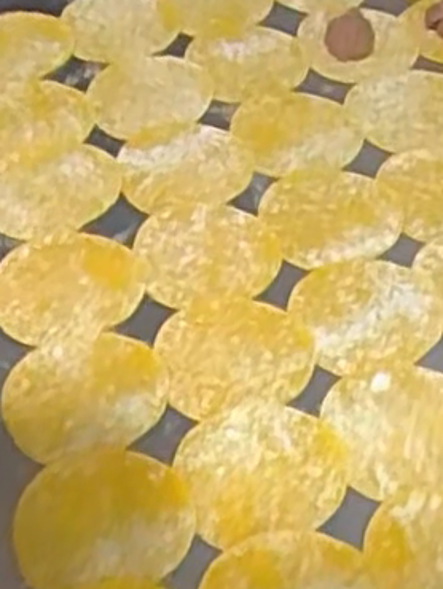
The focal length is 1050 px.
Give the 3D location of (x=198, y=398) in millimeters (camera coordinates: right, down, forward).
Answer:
(-12, 56, 581)

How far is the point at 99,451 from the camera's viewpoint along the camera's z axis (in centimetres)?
56.4

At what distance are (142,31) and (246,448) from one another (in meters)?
0.340

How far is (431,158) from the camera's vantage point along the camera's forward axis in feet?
2.243

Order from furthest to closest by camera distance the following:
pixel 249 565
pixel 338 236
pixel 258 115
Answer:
pixel 258 115, pixel 338 236, pixel 249 565

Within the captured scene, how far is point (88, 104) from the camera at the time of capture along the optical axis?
71.3 centimetres

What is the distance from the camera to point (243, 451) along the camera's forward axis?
1.836 ft

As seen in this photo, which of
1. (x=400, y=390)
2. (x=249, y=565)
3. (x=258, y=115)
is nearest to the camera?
(x=249, y=565)

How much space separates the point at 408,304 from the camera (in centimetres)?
61.5

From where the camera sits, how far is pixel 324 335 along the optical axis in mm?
607

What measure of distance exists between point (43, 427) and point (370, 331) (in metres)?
0.188

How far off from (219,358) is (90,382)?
7.2 cm

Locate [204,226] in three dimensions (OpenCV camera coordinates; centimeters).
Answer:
(-1.0, -4.2, 64.9)

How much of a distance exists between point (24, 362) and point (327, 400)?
6.64 inches

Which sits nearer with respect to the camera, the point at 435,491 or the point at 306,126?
the point at 435,491

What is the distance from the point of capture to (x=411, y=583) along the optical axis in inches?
20.49

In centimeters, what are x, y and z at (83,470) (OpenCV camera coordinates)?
(-7.1, 9.0, 55.9)

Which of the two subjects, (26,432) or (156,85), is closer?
(26,432)

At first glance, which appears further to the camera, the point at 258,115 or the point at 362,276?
the point at 258,115

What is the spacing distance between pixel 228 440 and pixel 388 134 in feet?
0.815

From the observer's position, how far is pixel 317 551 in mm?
527

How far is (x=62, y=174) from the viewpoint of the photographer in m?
0.676

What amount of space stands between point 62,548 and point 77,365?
0.339 feet
